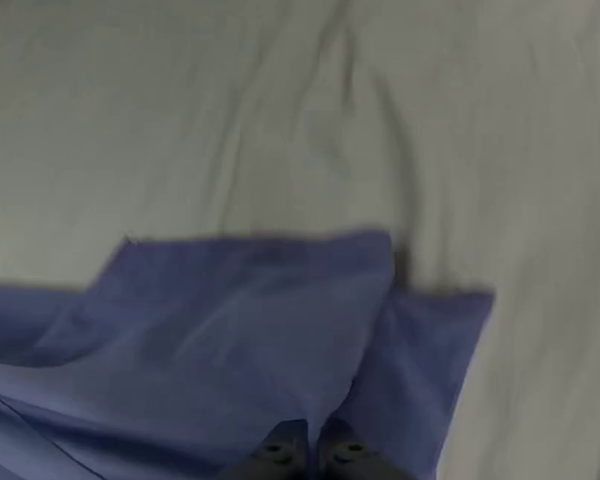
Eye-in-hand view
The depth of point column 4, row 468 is 18.2 centimetres.
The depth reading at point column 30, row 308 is 24.7 centimetres.
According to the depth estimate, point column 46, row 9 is 57.6 centimetres from the camera.
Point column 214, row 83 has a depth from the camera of 33.4 centimetres.
